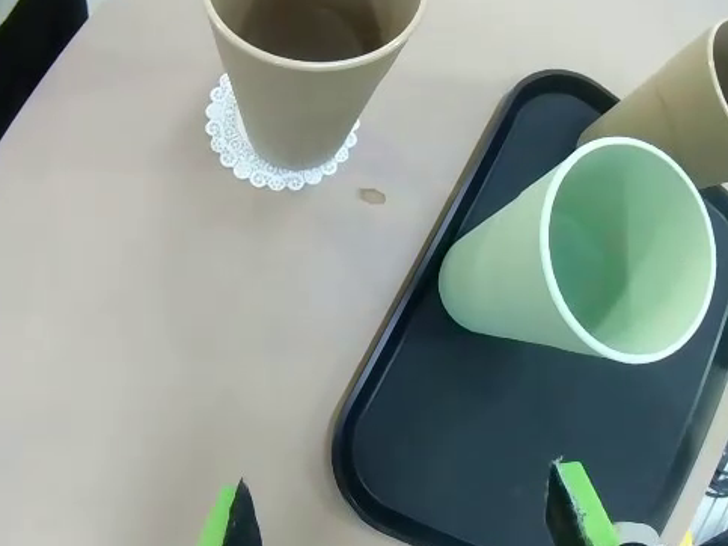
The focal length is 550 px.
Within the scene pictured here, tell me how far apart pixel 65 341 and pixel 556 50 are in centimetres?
39.6

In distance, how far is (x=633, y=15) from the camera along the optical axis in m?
0.397

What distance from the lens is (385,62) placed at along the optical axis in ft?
0.636

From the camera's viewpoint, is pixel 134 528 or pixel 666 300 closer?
pixel 666 300

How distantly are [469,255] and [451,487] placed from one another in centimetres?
15.2

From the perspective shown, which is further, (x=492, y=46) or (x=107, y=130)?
(x=492, y=46)

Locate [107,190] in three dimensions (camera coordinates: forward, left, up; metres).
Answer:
(0.311, 0.158, 0.051)

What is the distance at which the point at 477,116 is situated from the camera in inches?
14.06

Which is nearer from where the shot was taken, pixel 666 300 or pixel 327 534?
pixel 666 300

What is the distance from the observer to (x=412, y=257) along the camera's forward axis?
0.338 meters

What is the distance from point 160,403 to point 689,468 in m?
0.382

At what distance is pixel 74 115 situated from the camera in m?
0.311

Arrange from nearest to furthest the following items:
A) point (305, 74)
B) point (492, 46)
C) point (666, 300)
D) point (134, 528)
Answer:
1. point (305, 74)
2. point (666, 300)
3. point (134, 528)
4. point (492, 46)

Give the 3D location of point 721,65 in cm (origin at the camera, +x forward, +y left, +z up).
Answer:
(26.1, -21.1, 12.6)

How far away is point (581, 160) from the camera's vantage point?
0.649 ft

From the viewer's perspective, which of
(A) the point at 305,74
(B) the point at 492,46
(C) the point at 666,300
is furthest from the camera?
(B) the point at 492,46

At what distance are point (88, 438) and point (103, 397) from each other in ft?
0.091

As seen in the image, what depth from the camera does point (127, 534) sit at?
0.950 feet

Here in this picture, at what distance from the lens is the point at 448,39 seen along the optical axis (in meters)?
0.360

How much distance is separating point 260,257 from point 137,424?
12.5 cm

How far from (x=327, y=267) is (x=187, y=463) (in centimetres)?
14.6

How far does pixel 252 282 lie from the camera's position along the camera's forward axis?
1.051ft

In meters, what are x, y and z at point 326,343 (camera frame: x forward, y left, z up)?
(0.324, 0.023, -0.042)
